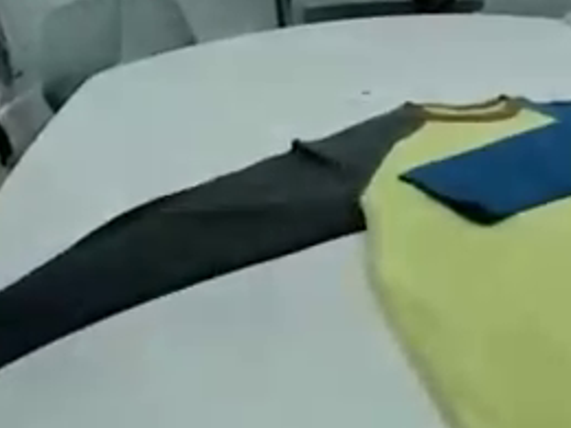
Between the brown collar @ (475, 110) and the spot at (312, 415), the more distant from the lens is the brown collar @ (475, 110).
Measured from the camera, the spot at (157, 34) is 1.93 m away.
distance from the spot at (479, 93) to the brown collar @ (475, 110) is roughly 0.08 m
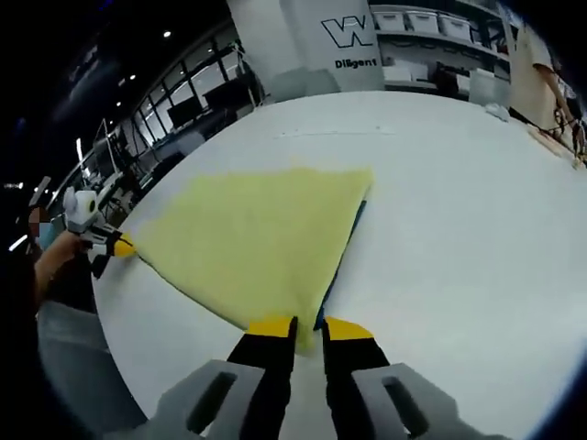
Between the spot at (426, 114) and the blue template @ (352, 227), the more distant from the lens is the spot at (426, 114).
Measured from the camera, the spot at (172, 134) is 2.02 m away.
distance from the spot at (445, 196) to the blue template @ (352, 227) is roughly 0.13 m
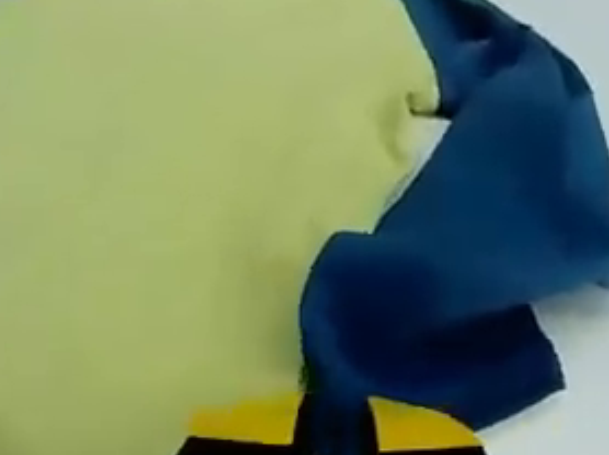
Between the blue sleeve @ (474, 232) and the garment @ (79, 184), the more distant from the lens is the garment.
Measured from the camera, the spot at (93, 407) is 0.13 m away.
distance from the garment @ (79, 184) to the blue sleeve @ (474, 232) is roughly 0.16 m
